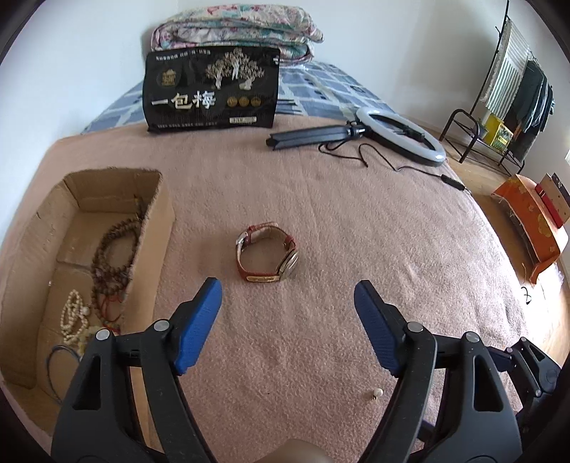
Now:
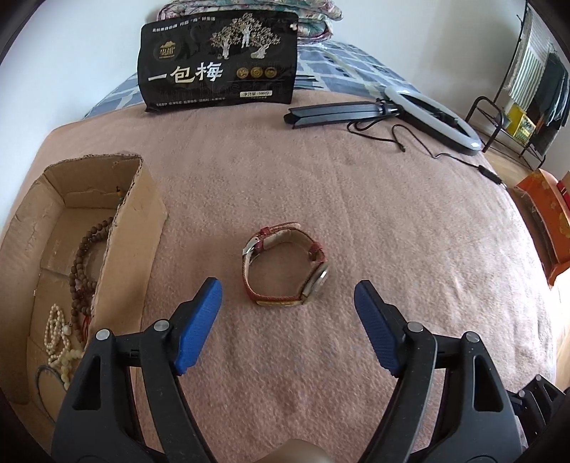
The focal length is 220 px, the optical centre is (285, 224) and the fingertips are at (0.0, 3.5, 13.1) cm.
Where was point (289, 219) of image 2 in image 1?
[269, 220]
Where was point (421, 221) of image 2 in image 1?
[378, 222]
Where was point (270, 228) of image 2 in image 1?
[255, 226]
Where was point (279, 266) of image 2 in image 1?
[263, 253]
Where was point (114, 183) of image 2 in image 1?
[132, 191]
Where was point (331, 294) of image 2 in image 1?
[302, 274]
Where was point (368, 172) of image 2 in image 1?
[334, 185]
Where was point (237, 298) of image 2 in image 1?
[232, 277]
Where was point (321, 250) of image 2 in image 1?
[293, 241]
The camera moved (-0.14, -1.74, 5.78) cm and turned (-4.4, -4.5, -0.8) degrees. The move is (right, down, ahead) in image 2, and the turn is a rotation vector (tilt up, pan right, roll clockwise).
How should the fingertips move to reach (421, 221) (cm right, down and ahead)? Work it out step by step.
Same point in image 1: (378, 222)
Lens distortion: too large to triangulate
Estimated depth ≈ 19.6 cm
Right of the camera ≈ 14.0 cm
Down from the camera ≈ -0.3 cm
From the fingertips = (right, down, depth) − fingertips = (14.0, -0.3, 19.6) − (0.0, 3.5, 13.1) = (14.0, -3.8, 6.5) cm
Is that point where the fingertips would close? no
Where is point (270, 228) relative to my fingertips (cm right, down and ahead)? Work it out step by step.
Same point in image 1: (255, 226)
Lens distortion: small
Without the rotation = (255, 226) rotated by (4.4, 4.5, 0.8) degrees = (273, 209)
Shift in y = 209 − 228 = -19 px
Pixels from centre = 209 − 224 = -15 px
Depth = (focal length × move down − pixels from centre × move ahead) ÷ shift = (220 × (-1.74) − (-15) × 5.78) ÷ (-19) = (-382.8 − (-86.7)) ÷ (-19) = -296.1 ÷ (-19) = 15.6 cm
Right of the camera = (x − centre x) × depth ÷ focal length = (270 − 285) × 15.6 ÷ 220 = -1.1 cm
Down from the camera = (y − centre y) × depth ÷ focal length = (228 − 224) × 15.6 ÷ 220 = 0.3 cm
From the fingertips = (right, down, depth) − fingertips = (-1.1, 0.3, 15.6) − (0.0, 3.5, 13.1) = (-1.1, -3.2, 2.5) cm
Is that point where the fingertips would close? no
